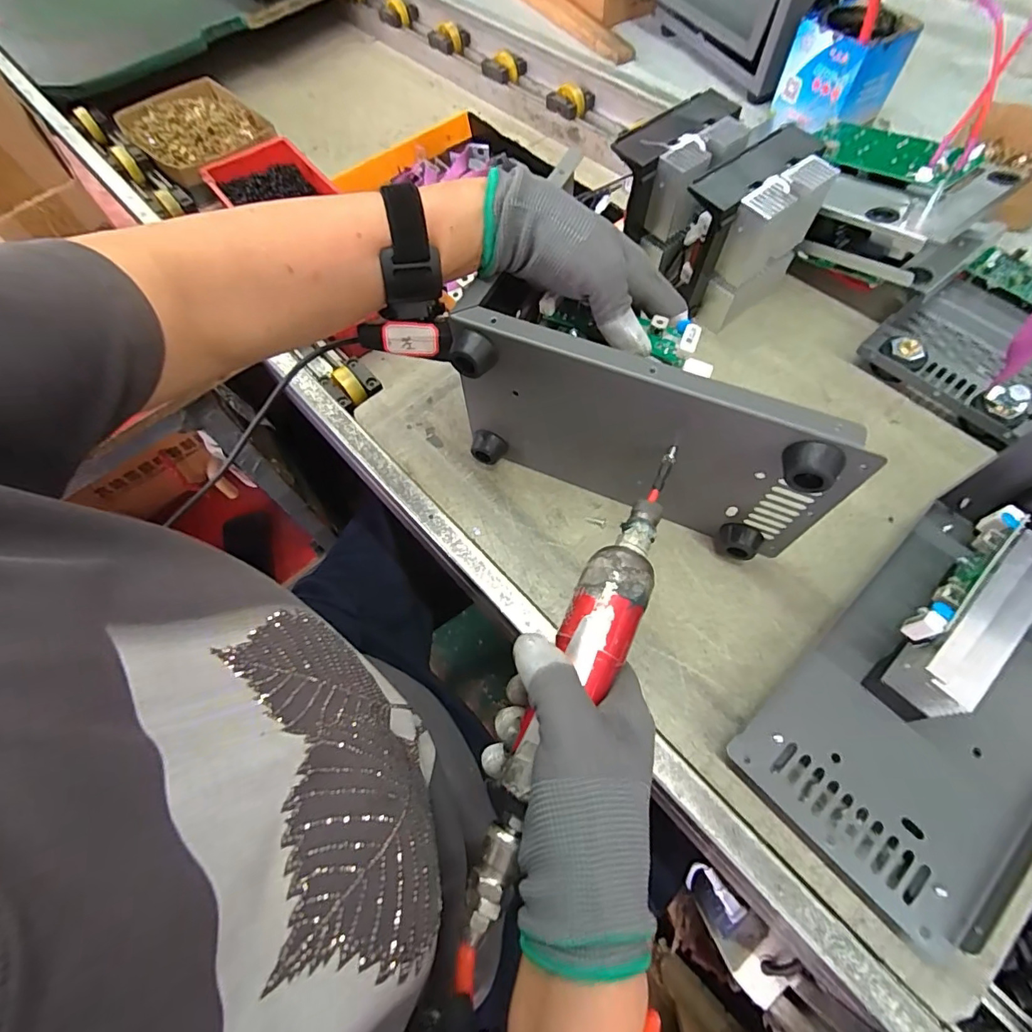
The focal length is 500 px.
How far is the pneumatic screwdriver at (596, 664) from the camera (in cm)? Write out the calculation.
Opposite edges: (675, 447), (455, 993)
Actual size parallel to the image plane ≈ 31.9 cm
Size in the image = √((675 − 455)² + (993 − 447)²) = 589 px
Distance = focal length × actual size ÷ size in the image = 500 × 31.9 ÷ 589 = 27.1 cm
